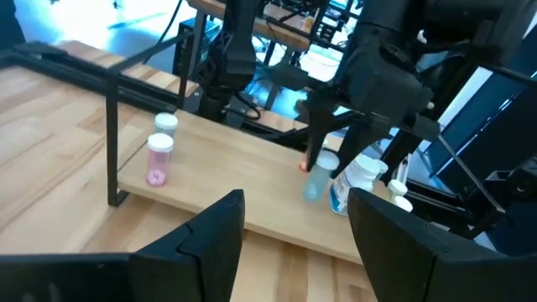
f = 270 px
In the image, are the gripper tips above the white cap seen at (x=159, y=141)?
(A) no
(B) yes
A
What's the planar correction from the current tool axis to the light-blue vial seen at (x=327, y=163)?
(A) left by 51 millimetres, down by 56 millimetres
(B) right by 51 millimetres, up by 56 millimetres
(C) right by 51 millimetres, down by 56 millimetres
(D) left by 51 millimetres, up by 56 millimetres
C
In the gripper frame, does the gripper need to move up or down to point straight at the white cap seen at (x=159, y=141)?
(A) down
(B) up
A
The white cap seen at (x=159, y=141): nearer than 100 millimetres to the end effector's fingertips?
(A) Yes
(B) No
B
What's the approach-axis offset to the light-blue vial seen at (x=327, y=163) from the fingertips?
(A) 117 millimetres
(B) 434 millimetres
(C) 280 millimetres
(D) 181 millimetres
D
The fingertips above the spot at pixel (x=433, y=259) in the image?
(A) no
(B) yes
B
